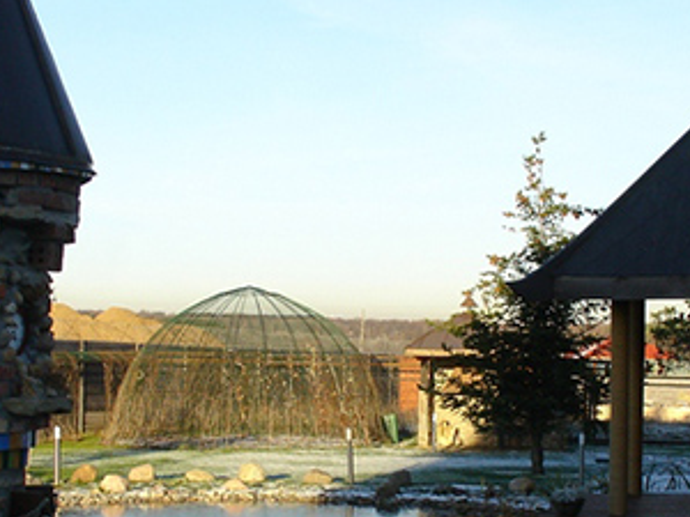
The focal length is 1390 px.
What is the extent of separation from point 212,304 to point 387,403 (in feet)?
22.1

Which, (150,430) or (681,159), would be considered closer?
(681,159)

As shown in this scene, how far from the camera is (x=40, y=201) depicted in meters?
8.72

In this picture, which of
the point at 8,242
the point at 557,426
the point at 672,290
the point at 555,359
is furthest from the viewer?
the point at 557,426

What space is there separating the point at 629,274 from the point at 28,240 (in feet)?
28.1

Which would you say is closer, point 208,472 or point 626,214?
point 626,214

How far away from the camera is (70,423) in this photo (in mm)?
33063

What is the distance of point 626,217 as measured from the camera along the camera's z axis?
54.0 ft

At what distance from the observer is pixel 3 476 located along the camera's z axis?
28.2 feet

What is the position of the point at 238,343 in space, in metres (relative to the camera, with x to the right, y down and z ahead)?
(-2.65, 2.11, 34.34)

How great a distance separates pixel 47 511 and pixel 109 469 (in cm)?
1690

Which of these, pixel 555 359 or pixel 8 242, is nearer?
pixel 8 242

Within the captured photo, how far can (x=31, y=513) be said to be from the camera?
8.66 metres

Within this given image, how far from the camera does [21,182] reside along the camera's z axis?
28.3ft

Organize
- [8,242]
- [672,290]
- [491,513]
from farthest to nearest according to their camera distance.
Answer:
[491,513] > [672,290] > [8,242]

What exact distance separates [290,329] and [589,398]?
1072 centimetres

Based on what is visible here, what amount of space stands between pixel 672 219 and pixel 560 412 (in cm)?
1000

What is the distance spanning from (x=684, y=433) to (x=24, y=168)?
93.4ft

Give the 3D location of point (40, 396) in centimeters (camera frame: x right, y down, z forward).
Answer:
(-190, 86, 864)

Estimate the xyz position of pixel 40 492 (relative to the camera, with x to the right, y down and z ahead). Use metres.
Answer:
(-1.95, 1.50, 8.82)

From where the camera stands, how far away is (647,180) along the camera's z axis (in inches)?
664

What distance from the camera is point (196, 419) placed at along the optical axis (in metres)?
32.2

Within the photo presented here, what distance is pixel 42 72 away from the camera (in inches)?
358
